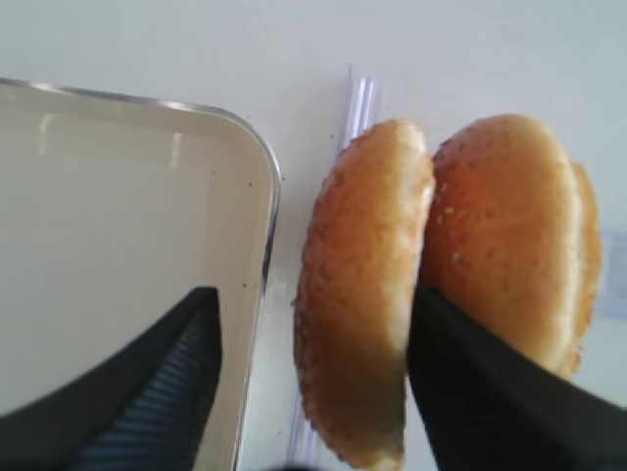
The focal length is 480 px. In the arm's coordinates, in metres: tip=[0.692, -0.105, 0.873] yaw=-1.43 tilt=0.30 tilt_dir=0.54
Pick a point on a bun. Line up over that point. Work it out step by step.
Bun: pixel (362, 285)
Going straight down, the gripper lands at: (314, 318)
Error right in the image ≈ 0.012 m
Error up in the image ≈ 0.015 m
Image right, in the arm's axes = (cos(yaw), sin(yaw)) = (cos(-1.43), sin(-1.43)) = (0.140, -0.990)
Image up, in the arm's axes = (-sin(yaw), cos(yaw)) = (0.990, 0.140)
Move = error right × image right + error up × image up = 0.012 × (0.140, -0.990) + 0.015 × (0.990, 0.140) = (0.017, -0.010) m
Goal = tip + move = (0.692, -0.105) + (0.017, -0.010) = (0.709, -0.115) m
Length of the move = √(0.017² + (-0.010)²) = 0.01972 m
Already lined up (within 0.02 m)? 0.01972 < 0.02, so yes
